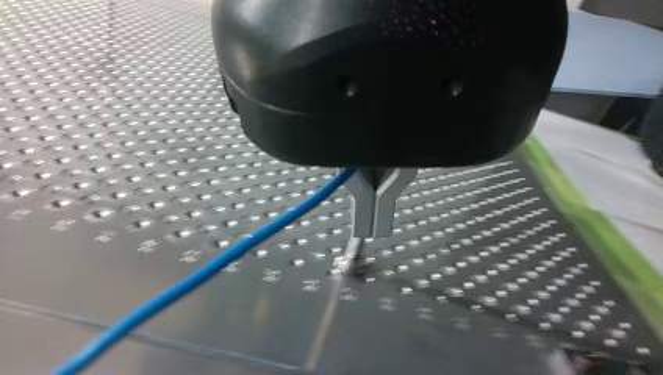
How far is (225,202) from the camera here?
28.1cm

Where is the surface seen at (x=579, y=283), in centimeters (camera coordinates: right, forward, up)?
(16.0, 31.5, -5.4)

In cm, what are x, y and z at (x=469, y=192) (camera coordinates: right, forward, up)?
(11.1, 39.6, 0.8)

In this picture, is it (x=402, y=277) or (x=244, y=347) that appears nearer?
(x=244, y=347)

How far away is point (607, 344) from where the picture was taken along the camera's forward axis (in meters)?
0.264

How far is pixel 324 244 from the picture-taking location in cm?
27.0

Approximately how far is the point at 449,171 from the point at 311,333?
261mm

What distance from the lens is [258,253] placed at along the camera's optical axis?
246 mm

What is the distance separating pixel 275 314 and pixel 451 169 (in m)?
0.269

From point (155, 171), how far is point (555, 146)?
20.67 inches

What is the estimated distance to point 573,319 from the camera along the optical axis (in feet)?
0.906

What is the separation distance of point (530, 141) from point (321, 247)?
427mm

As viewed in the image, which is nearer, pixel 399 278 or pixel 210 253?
pixel 210 253

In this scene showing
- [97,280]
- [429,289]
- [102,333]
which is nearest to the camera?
[102,333]

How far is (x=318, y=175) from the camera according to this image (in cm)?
34.7

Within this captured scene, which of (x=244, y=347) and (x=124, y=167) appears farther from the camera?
(x=124, y=167)

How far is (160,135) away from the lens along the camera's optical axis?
1.084ft

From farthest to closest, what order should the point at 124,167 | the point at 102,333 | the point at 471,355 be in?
the point at 124,167, the point at 471,355, the point at 102,333

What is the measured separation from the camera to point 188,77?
0.450 metres

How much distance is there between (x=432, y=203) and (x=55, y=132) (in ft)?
0.846

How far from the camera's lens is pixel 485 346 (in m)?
0.234

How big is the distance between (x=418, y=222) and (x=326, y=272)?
10.3 centimetres

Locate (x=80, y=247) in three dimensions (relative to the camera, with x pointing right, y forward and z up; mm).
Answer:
(-115, 215, -20)
